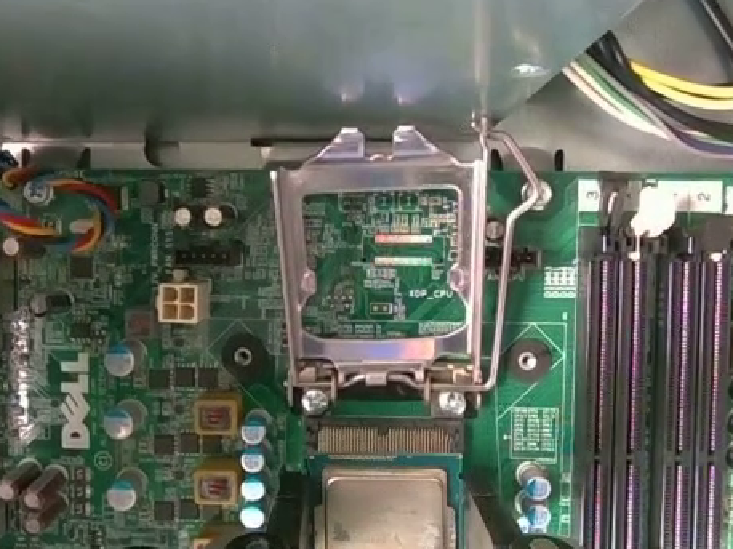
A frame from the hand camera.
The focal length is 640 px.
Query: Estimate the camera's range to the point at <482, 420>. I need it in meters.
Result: 0.169m
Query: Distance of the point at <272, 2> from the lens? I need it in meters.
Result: 0.068m
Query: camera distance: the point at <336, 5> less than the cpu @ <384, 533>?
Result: Yep
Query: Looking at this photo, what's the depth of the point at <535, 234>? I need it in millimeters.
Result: 165mm
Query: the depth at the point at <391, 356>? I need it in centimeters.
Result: 16.1cm
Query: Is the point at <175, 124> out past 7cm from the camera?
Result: Yep
